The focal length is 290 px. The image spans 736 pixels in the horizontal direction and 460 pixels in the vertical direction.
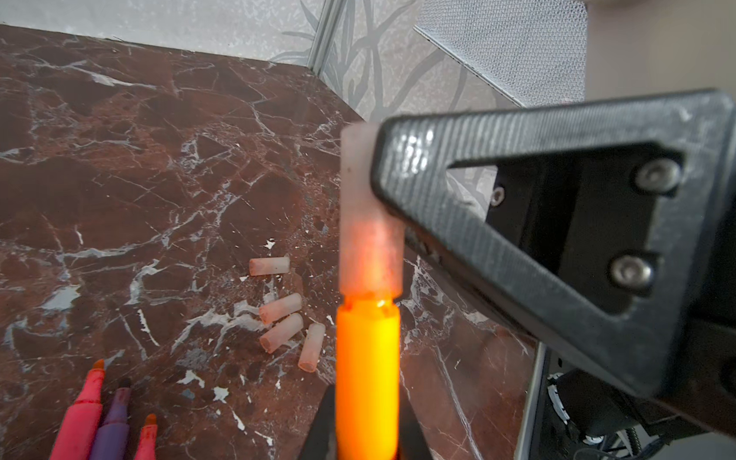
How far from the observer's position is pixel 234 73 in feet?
1.729

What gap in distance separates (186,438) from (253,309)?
0.097m

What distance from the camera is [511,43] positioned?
0.521m

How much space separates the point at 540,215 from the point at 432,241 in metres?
0.049

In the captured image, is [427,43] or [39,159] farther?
[427,43]

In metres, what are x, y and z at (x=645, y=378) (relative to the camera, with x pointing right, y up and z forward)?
(0.063, -0.031, 0.065)

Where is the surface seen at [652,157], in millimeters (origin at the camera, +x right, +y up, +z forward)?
(64, 15, 66)

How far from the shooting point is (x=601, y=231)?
0.239 ft

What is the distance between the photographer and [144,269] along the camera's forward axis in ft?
0.783

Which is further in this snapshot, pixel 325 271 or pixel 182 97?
pixel 182 97

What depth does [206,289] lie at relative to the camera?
0.251m

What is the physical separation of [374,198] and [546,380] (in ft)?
1.346

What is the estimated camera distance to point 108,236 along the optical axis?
0.242 metres

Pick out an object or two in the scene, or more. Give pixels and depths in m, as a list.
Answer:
- purple pen (108, 435): 0.159 m
- pen cap (371, 254): 0.062 m
- orange pen (366, 358): 0.062 m

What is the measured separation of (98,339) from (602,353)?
27.2 centimetres

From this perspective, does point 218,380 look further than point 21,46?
No

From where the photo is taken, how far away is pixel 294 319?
25.5cm

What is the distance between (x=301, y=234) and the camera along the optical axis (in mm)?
346
